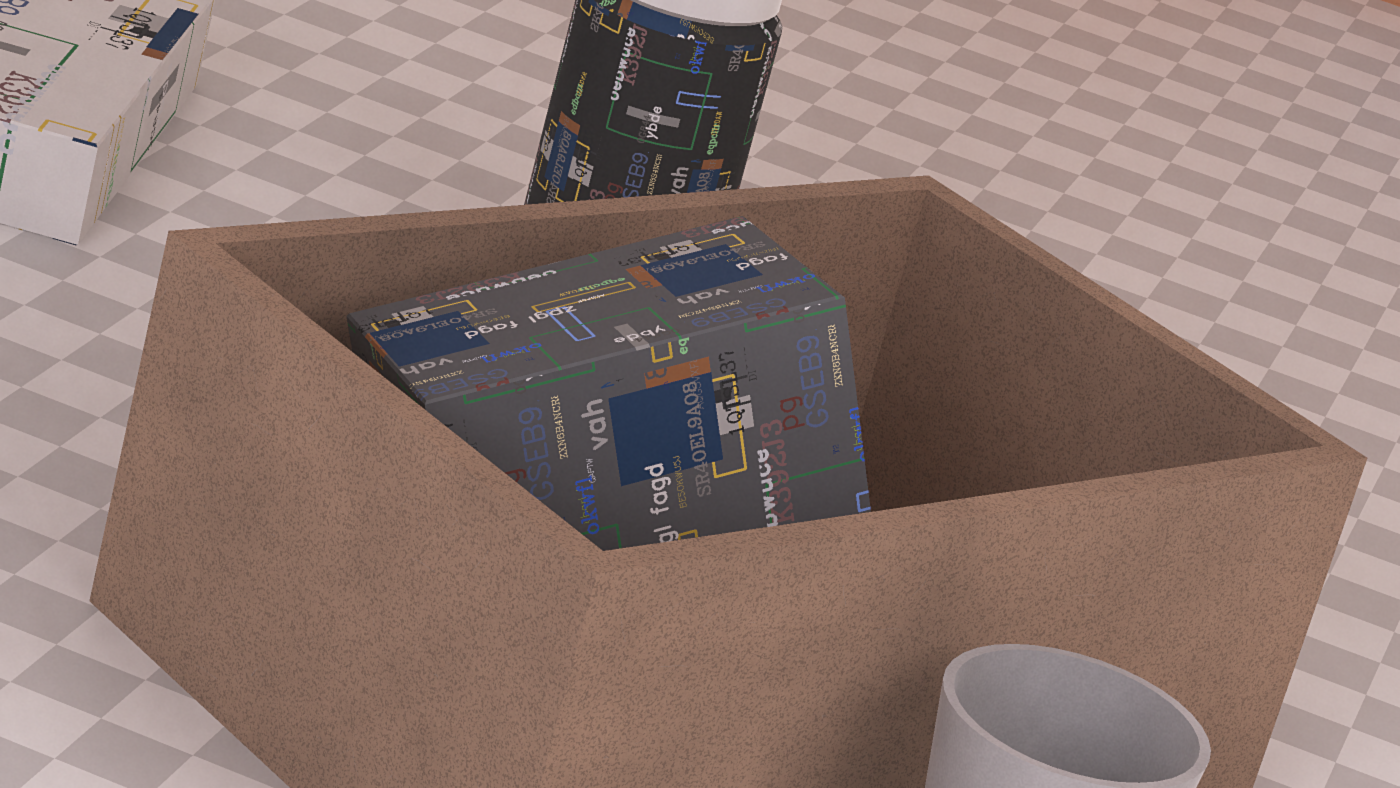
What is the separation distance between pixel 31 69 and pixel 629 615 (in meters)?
0.506

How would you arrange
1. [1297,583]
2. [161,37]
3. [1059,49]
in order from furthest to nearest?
[1059,49] > [161,37] > [1297,583]

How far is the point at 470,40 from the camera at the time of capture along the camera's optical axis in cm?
173.2

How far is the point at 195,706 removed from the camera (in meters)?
1.171

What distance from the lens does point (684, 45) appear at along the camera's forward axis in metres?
1.406

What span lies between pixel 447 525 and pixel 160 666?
0.477 ft

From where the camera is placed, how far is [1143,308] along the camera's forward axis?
1.644 metres

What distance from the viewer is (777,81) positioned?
1.782 m

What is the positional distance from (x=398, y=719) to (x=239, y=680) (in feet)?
0.239

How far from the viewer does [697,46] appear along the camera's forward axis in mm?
1407

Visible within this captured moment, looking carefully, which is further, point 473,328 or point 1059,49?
point 1059,49

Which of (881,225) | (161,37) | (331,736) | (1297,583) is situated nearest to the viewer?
(331,736)

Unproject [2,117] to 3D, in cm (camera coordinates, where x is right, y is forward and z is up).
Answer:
(-24.0, 142.6, 9.5)

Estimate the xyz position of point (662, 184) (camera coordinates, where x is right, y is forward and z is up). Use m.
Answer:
(-0.013, 1.427, 0.072)

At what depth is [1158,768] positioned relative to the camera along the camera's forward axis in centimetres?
112.0

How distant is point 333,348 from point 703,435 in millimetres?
107

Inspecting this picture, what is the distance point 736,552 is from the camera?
1067 millimetres

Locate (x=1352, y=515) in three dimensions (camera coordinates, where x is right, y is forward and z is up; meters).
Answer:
(0.237, 1.506, -0.044)

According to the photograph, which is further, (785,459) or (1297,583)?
(1297,583)

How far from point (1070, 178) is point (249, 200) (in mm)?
406

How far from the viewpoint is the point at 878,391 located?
4.510ft

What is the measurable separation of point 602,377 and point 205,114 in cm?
49.0

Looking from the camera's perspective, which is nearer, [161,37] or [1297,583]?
[1297,583]
